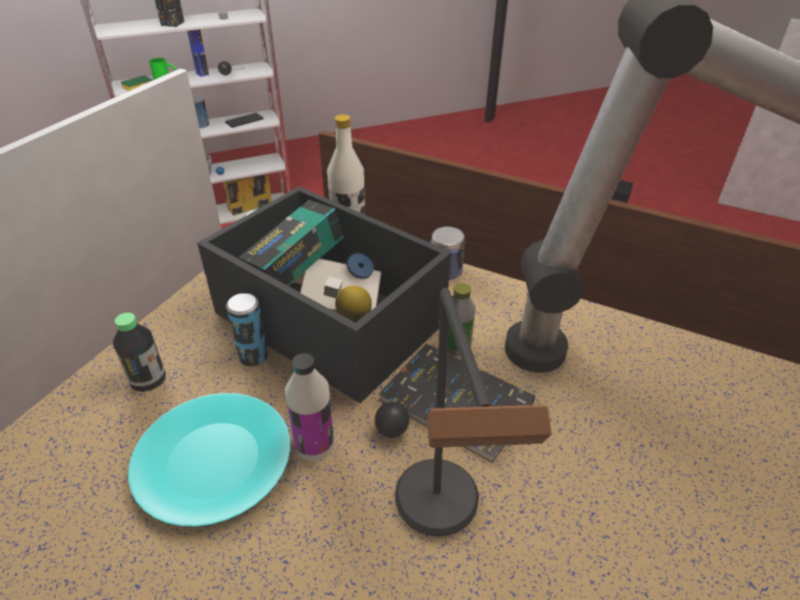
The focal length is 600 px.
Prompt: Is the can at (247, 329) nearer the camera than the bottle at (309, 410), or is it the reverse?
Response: The bottle.

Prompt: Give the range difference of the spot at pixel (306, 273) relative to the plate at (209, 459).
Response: 8.1 inches.

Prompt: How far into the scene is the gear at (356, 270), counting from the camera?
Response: 45.3 inches.

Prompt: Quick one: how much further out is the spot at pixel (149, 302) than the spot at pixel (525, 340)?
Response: 17.1 inches.

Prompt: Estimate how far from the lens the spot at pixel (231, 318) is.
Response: 40.0 inches.

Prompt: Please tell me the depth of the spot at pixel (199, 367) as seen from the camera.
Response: 42.8 inches.

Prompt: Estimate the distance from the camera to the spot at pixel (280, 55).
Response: 127.5 inches.

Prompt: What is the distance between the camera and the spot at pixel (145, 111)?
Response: 52.1 inches.

